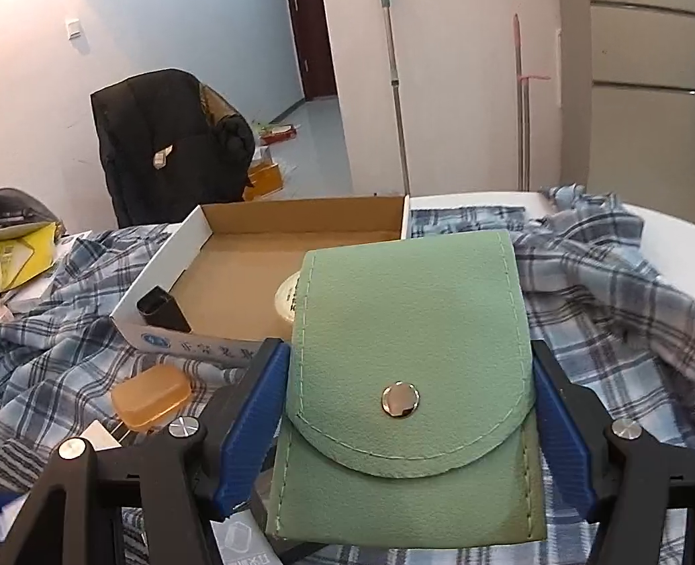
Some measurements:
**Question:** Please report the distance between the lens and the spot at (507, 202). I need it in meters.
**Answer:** From the lens, the spot at (507, 202) is about 0.433 meters away.

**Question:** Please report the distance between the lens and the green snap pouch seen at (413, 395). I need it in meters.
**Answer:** From the lens, the green snap pouch seen at (413, 395) is about 0.101 meters away.

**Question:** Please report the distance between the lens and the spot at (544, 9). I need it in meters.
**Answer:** From the lens, the spot at (544, 9) is about 1.169 meters away.

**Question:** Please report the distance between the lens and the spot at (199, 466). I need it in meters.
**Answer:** From the lens, the spot at (199, 466) is about 0.073 meters away.

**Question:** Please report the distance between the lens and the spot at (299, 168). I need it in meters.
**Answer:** From the lens, the spot at (299, 168) is about 2.643 meters away.

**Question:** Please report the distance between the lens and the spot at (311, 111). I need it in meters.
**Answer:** From the lens, the spot at (311, 111) is about 3.807 meters away.

